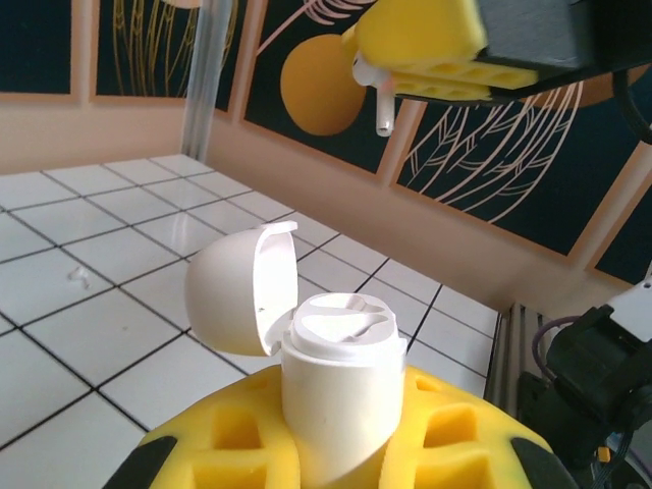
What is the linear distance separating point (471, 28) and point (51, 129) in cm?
69.1

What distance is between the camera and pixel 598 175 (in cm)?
60.1

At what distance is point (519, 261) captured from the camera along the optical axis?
0.686 meters

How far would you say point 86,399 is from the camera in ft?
1.032

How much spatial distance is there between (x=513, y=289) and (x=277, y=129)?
0.539m

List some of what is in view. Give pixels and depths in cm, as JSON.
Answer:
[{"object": "open charging case", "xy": [336, 367], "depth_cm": 5.8}]

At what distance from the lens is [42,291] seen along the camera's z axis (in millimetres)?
400

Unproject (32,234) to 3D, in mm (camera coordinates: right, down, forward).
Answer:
(-347, -14, 473)

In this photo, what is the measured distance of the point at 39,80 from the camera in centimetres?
57.2

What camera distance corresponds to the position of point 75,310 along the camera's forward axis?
1.284 feet

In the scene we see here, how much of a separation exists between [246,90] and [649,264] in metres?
0.768

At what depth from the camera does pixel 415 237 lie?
0.750m

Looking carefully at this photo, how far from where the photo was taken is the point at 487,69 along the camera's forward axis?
131 mm

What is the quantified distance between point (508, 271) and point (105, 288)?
61.7 cm

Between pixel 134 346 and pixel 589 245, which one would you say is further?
pixel 589 245

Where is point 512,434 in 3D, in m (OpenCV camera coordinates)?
(0.030, 0.029, 0.063)

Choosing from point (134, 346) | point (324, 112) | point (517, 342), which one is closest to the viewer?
point (134, 346)
